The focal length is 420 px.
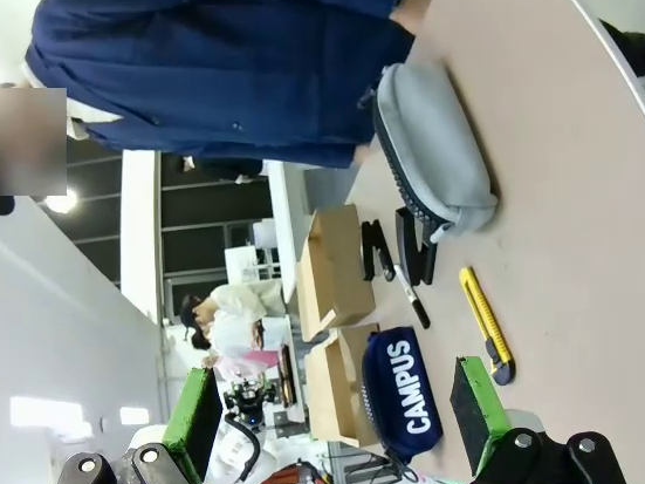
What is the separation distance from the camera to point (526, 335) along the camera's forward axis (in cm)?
38.5

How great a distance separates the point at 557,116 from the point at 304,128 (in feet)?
1.70

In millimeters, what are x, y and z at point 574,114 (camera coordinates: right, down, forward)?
(202, -104, 292)

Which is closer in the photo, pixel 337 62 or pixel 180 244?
pixel 337 62

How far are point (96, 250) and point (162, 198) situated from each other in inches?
49.32

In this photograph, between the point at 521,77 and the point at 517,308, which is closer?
the point at 521,77

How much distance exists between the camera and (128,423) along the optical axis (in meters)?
3.77

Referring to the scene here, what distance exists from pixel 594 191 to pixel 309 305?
0.89m

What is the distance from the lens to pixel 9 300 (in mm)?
2057

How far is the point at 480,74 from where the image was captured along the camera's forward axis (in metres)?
0.41

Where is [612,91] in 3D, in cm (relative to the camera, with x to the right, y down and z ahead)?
(21.2, -11.2, 24.8)

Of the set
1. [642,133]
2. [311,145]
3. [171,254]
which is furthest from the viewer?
[171,254]

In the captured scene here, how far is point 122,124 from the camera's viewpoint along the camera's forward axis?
749 mm

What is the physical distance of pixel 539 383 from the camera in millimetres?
365

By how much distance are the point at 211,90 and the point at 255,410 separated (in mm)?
903

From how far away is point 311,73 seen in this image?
69.1 centimetres

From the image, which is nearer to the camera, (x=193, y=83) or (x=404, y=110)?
(x=404, y=110)

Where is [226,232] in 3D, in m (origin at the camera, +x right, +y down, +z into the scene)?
(-1.392, -0.142, 6.110)

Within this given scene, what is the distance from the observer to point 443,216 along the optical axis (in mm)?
404

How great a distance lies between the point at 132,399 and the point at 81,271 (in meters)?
1.66

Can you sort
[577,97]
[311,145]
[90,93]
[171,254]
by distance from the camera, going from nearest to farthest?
[577,97]
[90,93]
[311,145]
[171,254]

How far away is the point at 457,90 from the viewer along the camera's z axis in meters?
0.46

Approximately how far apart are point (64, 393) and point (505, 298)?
3159mm
